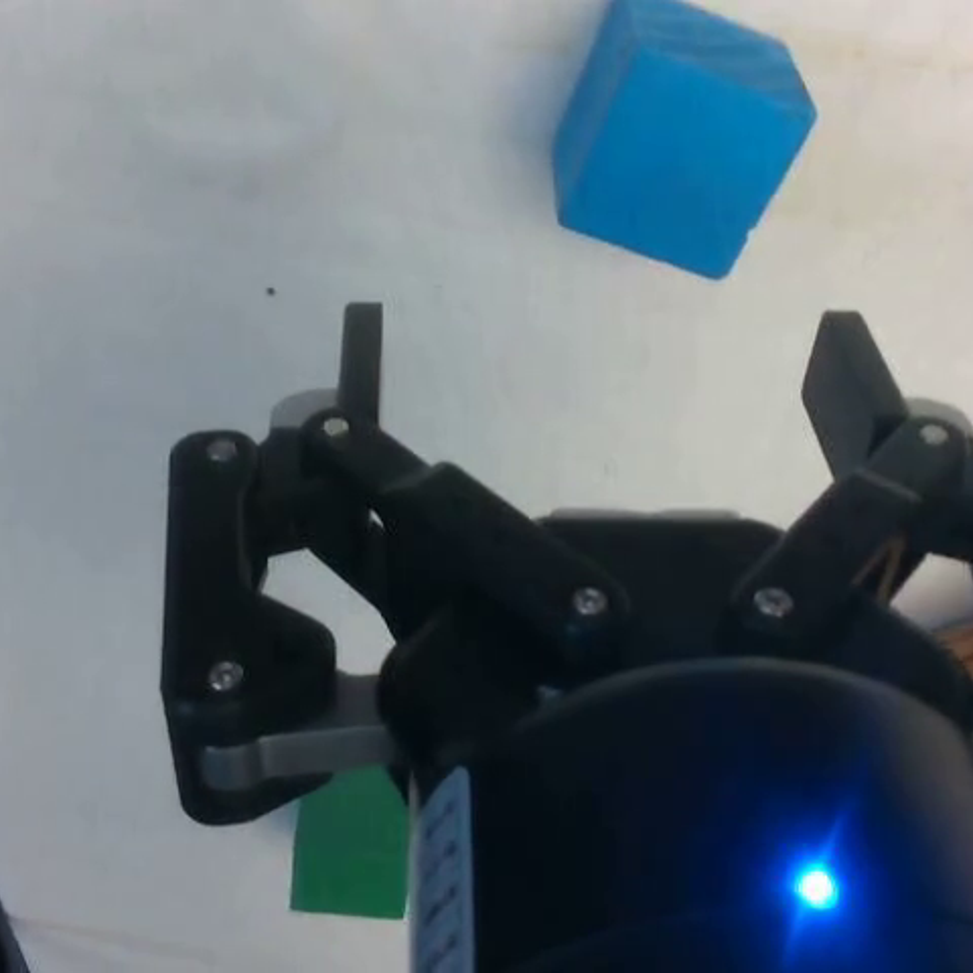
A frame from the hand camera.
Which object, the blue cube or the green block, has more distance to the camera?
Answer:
The green block
